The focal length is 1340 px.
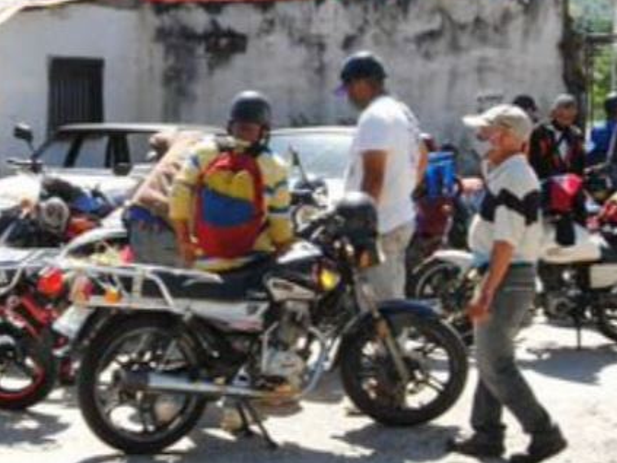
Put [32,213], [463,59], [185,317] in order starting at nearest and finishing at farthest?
[185,317], [32,213], [463,59]

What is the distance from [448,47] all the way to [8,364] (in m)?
9.98

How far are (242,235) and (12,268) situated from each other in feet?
4.23

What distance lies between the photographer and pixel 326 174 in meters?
11.0

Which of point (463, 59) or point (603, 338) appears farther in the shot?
point (463, 59)

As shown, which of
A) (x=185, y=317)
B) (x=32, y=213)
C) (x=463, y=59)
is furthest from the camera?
(x=463, y=59)

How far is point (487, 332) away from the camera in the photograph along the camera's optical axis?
625 cm

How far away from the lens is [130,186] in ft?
34.9

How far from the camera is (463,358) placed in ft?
22.1

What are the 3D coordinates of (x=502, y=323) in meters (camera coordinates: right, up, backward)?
(0.87, -0.41, -6.24)

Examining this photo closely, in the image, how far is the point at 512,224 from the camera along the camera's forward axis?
241 inches

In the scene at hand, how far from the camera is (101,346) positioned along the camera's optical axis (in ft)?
20.5

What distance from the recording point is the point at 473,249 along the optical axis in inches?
257

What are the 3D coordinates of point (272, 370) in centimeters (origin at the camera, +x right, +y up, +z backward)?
(-18, -66, -645)

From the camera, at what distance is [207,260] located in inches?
262

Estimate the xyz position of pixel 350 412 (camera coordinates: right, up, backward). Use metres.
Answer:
(0.22, -0.98, -7.34)

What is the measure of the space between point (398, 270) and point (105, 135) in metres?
6.03

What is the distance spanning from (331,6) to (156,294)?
1093 cm

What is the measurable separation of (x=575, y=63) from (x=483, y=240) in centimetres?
986

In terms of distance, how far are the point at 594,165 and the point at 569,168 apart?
1.41ft

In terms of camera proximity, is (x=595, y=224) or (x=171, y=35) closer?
(x=595, y=224)

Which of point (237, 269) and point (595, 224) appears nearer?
point (237, 269)

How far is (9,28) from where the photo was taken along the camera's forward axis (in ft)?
49.6
